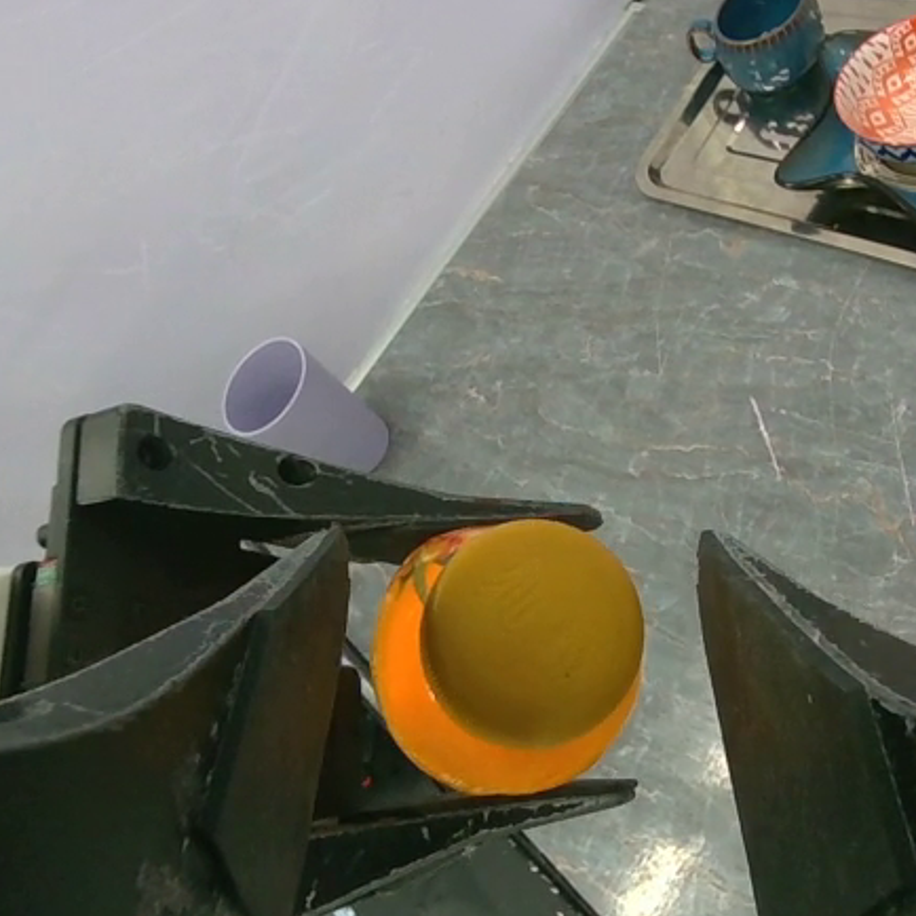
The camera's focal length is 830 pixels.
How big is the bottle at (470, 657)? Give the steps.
Real span ≈ 5.9 cm
Edge pixels: (372, 657), (640, 657)
Span in the image = 640 - 372 = 268 px
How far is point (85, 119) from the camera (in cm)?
60.5
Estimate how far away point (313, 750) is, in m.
0.12
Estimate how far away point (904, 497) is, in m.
0.52
